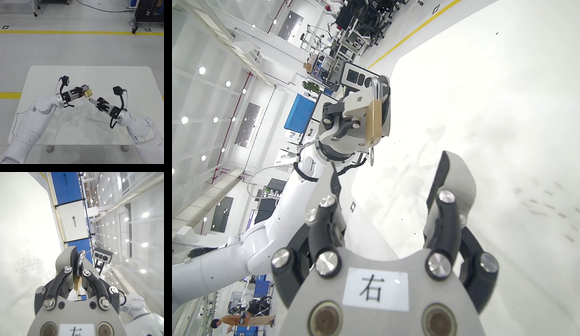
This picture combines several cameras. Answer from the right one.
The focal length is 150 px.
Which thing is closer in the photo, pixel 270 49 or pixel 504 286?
pixel 504 286

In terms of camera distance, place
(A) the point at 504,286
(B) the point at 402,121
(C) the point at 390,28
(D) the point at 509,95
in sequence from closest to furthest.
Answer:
1. (A) the point at 504,286
2. (D) the point at 509,95
3. (B) the point at 402,121
4. (C) the point at 390,28

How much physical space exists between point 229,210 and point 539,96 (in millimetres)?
7200

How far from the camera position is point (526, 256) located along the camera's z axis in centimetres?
15.8

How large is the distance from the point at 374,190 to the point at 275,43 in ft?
19.56

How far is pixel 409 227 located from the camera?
0.32m

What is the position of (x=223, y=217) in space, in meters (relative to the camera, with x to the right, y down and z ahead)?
(-5.149, 2.009, 4.598)

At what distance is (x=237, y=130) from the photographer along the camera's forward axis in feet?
17.52

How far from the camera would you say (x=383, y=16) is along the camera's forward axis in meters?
3.75

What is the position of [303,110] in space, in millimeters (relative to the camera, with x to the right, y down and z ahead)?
(-1001, -653, 2031)

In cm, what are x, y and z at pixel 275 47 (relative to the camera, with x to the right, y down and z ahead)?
(-306.6, -330.4, 429.8)

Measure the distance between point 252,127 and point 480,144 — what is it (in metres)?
7.31

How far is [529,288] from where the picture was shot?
146 millimetres

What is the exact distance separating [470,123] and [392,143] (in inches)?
9.22

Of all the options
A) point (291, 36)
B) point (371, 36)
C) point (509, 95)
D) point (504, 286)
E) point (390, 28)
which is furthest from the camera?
point (291, 36)

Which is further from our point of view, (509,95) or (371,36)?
(371,36)

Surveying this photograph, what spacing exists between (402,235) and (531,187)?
24.7 cm

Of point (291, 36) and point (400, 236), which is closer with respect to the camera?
point (400, 236)

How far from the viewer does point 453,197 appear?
0.08 m

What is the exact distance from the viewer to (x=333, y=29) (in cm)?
525.3

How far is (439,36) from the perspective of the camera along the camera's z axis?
421 millimetres

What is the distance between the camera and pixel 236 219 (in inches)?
191.55

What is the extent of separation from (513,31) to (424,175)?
0.31 metres
